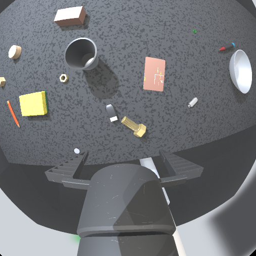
> Is the coin at (x=76, y=150) at a shallower depth than the cup at (x=81, y=54)? Answer yes or no.
no
> From this vantage point, how far off is the plug at (x=111, y=112)? A rough figure will do. Don't use digits.
twenty-seven centimetres
> The nut at (x=65, y=78) — depth? A rough figure will do. Don't use digits.
twenty-three centimetres
> What depth would a depth sensor at the camera report for the card at (x=154, y=74)? A rough figure will do. Don't use digits.
twenty-six centimetres
> Of point (x=236, y=155) and point (x=65, y=91), which sits deeper in the scene?
point (x=236, y=155)
